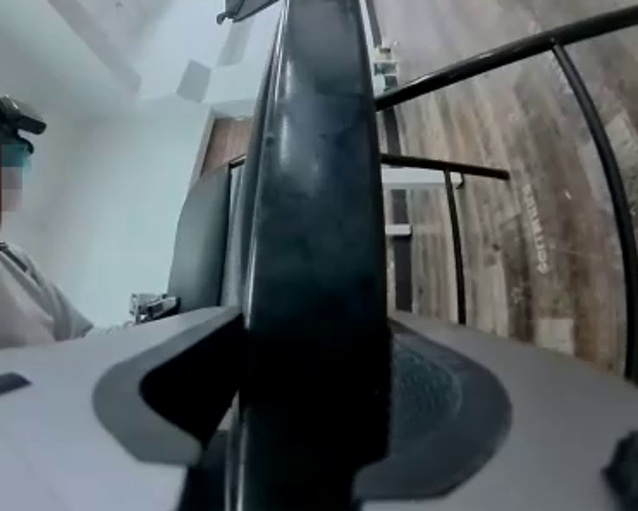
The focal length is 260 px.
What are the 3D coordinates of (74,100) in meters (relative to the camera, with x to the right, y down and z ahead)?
(-2.362, -1.321, 1.554)

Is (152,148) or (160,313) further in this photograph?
(152,148)

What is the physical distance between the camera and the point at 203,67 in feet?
5.516

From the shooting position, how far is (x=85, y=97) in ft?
5.060

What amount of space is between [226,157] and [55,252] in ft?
5.867

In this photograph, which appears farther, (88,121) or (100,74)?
(88,121)

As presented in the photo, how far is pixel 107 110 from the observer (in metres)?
1.786

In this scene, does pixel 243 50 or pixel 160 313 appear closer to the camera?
pixel 160 313

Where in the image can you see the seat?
(317, 172)

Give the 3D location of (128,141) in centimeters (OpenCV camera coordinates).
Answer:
(-170.4, -91.7, 178.9)

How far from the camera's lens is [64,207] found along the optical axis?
1.758 meters

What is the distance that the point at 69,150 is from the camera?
6.238 feet

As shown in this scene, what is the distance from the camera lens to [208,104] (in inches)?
66.41

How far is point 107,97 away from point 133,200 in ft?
3.608

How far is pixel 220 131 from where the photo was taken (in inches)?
72.53

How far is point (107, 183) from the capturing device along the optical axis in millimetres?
1732

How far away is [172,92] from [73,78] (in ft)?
3.343

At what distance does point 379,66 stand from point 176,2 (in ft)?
11.620
